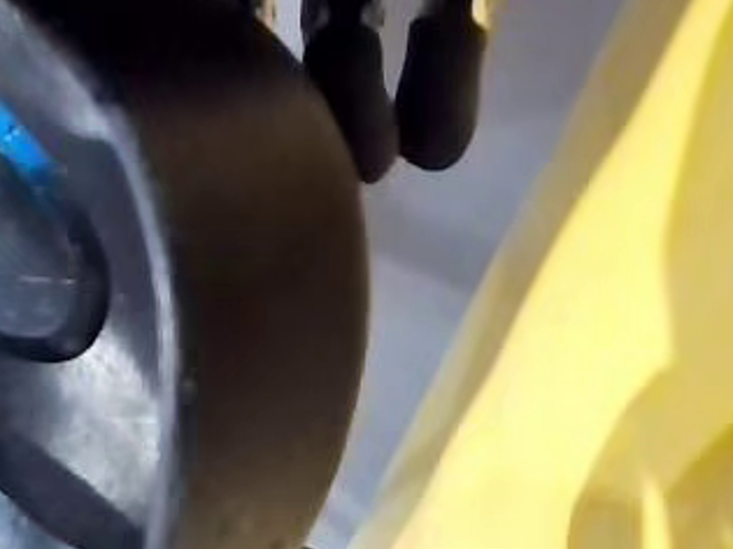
- Guess how far the point at (187, 373) is from the lens. Use millimetres. No need to be exact. Write numbers in words.
- One hundred ten millimetres
- Compute the depth of the point at (89, 56) in camera coordinates. Use millimetres. No need to be exact. Write numbers in words.
- Eighty-one millimetres
- Would you say the point at (250, 412) sits under 200 millimetres away from the camera?
- Yes
- the depth at the point at (280, 405)? Use millimetres. No need to be exact. Write numbers in words.
- One hundred thirty-three millimetres
- Verify: the point at (175, 373) has smaller depth from the camera than the point at (115, 96).
- No
- How long would a straight line from the point at (280, 405) to the point at (175, 373) be? Use millimetres. No need to be exact. Write numbers in words.
- Twenty-nine millimetres
- the depth at the point at (333, 101)? Use millimetres. No need to be exact. Write numbers in words.
- One hundred twenty-eight millimetres
